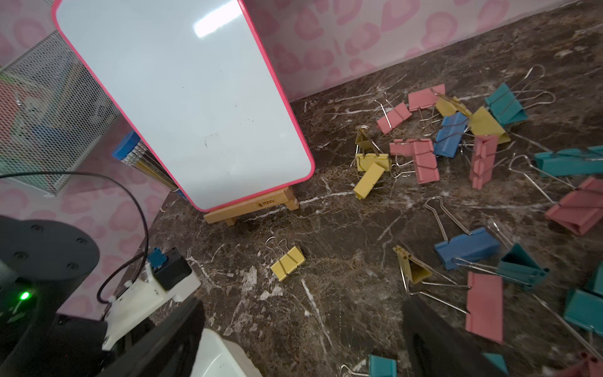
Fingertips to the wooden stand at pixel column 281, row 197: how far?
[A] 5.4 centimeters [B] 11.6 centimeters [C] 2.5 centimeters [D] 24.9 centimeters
D
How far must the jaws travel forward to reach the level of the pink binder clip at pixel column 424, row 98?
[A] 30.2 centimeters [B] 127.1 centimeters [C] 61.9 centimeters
A
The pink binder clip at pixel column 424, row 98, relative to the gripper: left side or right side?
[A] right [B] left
A
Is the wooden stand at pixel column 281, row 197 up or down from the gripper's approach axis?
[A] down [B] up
A
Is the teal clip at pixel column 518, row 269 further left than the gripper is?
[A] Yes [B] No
B
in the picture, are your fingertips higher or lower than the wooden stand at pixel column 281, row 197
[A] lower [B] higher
A
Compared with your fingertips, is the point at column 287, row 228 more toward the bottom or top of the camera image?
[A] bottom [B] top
B
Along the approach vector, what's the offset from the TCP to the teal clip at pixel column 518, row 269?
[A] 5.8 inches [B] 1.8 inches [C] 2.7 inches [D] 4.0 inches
C
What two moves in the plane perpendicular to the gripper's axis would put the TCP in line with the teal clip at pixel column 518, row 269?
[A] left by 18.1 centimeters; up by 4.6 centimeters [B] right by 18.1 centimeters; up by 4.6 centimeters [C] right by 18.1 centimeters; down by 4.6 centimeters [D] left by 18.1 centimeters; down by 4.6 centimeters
C
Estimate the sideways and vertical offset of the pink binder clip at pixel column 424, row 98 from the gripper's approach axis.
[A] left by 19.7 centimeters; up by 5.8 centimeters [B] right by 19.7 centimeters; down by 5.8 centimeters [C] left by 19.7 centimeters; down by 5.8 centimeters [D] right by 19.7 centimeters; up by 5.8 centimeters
D
